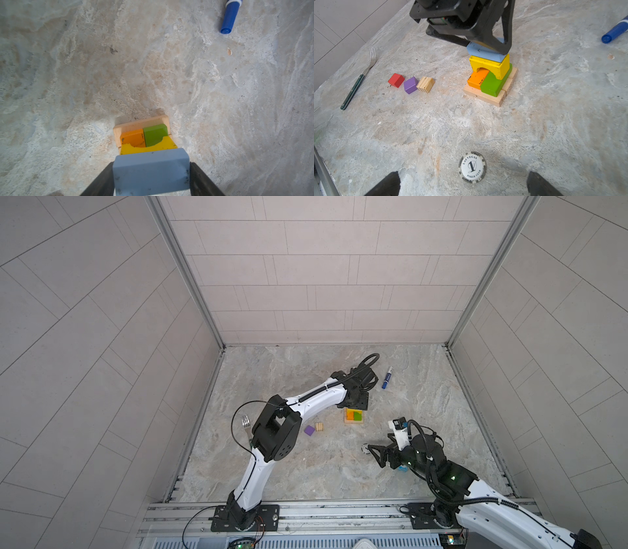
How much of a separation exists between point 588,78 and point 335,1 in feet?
2.739

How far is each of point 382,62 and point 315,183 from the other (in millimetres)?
330

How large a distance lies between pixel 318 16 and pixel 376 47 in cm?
22.9

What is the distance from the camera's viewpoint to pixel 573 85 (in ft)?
0.707

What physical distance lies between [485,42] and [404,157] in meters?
0.219

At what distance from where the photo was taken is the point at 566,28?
0.283m

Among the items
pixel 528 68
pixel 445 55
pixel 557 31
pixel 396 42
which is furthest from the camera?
pixel 396 42

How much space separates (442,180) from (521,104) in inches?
6.53

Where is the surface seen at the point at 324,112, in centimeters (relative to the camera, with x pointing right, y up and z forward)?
(-45.0, -4.1, 36.7)

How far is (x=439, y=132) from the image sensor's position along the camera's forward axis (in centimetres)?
23.0

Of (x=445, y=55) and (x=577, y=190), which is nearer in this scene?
(x=577, y=190)

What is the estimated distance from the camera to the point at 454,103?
10.06 inches

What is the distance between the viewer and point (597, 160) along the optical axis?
15.9 cm

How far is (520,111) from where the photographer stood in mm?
214

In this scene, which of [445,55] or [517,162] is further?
[445,55]

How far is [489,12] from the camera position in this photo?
115 mm

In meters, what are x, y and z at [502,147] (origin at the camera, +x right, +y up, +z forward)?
(0.045, -0.068, 0.192)

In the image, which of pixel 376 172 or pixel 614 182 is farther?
pixel 376 172

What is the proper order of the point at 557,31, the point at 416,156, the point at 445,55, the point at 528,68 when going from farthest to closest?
the point at 445,55
the point at 557,31
the point at 528,68
the point at 416,156

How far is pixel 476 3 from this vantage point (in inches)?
4.45

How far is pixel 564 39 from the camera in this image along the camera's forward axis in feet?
0.883

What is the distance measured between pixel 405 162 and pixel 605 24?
426 mm

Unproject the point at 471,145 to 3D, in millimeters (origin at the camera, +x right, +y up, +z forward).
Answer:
(0, -71, 203)
